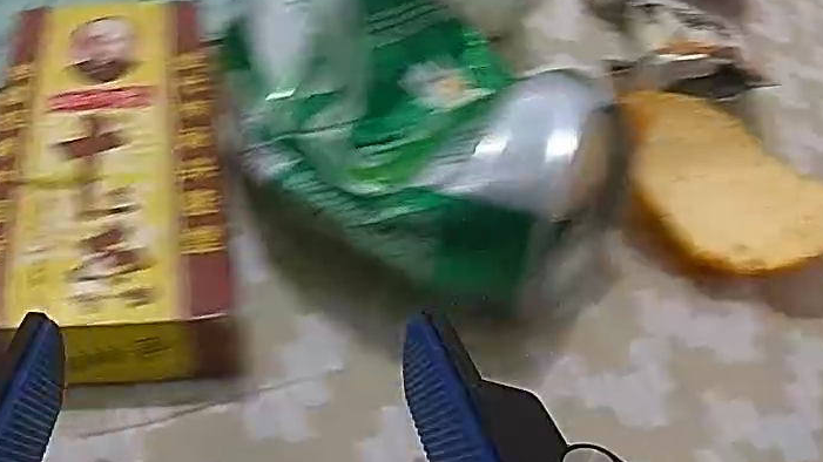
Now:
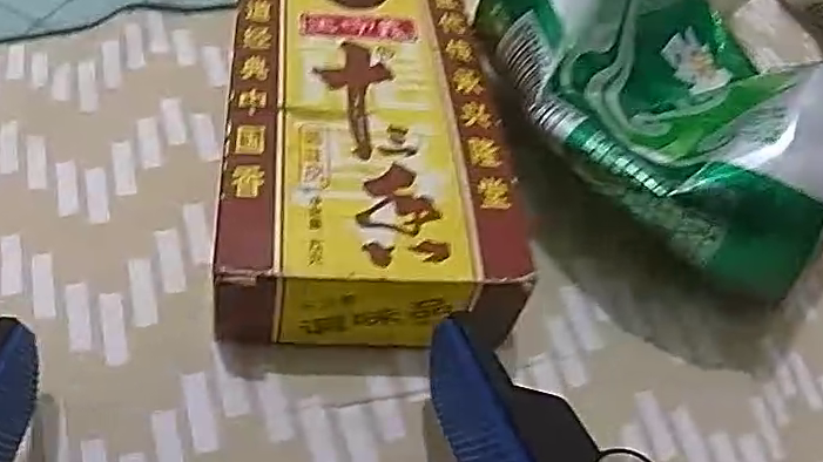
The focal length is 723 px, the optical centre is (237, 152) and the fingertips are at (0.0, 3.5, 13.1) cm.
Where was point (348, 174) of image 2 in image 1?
[70, 235]
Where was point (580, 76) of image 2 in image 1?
[300, 119]
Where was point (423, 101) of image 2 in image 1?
[150, 161]
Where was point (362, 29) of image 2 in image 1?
[104, 101]
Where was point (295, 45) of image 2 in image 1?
[41, 123]
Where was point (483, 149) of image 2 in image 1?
[200, 199]
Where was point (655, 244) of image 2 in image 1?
[380, 268]
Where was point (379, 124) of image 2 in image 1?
[106, 187]
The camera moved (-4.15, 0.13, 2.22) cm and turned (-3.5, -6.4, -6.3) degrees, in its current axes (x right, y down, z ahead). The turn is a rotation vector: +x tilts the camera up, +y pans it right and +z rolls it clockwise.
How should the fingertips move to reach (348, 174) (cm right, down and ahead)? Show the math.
In image 1: (70, 235)
Lens distortion: small
Corrected for the turn = (70, 235) rotated by (3.5, 6.4, 6.3) degrees = (148, 175)
Disparity in x = 148 − 348 = -200 px
Pixels from centre = 148 − 237 = -89 px
Depth = (focal length × move right − pixels from centre × move ahead) / disparity = (723 × (-4.15) − (-89) × 2.22) / (-200) = (-3000.45 − (-197.58)) / (-200) = -2802.87 / (-200) = 14.0 cm
Right of the camera = (x − centre x) × depth / focal length = (348 − 237) × 14.0 / 723 = 2.1 cm
Down from the camera = (y − centre y) × depth / focal length = (174 − 152) × 14.0 / 723 = 0.4 cm
Offset = (right, down, depth) − fingertips = (2.1, 0.4, 14.0) − (0.0, 3.5, 13.1) = (2.1, -3.1, 0.9) cm
Would closing now pinch that exact spot? no
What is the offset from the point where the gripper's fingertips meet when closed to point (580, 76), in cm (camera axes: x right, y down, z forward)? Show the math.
In image 1: (300, 119)
Lens distortion: too large to triangulate
Estimated depth ≈ 14.7 cm
Right of the camera ≈ 7.6 cm
Down from the camera ≈ -1.7 cm
Offset = (right, down, depth) − fingertips = (7.6, -1.7, 14.7) − (0.0, 3.5, 13.1) = (7.6, -5.2, 1.6) cm
Would closing now pinch that exact spot? no
